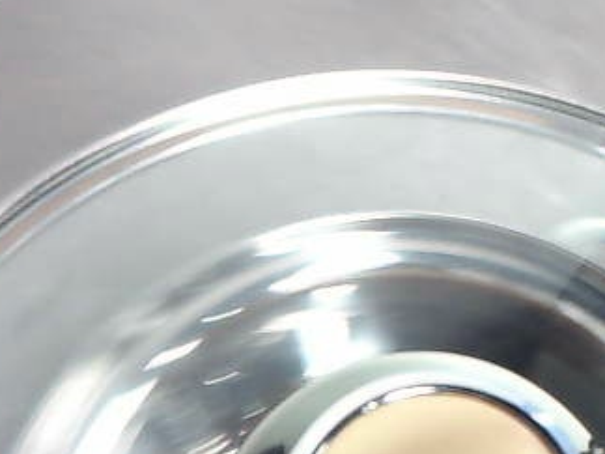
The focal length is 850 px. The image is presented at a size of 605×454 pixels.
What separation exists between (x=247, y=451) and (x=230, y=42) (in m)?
0.466

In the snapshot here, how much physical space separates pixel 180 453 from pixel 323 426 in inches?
3.22

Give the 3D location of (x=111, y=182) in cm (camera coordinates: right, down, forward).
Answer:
(-4.2, -1.0, 19.9)

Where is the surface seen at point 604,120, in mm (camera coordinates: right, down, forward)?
(73, -26, 200)

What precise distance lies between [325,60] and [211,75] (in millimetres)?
72

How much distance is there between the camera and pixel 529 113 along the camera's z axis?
196mm

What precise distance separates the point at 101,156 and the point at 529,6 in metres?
0.455

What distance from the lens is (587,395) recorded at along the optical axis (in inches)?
7.36

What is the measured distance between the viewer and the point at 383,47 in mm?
568

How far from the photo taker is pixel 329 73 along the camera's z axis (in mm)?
557

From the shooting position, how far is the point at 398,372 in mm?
117

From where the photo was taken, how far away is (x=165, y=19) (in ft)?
1.941

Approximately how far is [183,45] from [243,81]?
0.164 feet

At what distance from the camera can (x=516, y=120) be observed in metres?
0.198

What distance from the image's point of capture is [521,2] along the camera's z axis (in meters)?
0.585

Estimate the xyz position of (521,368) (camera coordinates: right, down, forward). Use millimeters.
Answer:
(50, 33, 189)

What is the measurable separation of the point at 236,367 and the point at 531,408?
92mm

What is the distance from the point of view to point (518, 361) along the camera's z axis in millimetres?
189
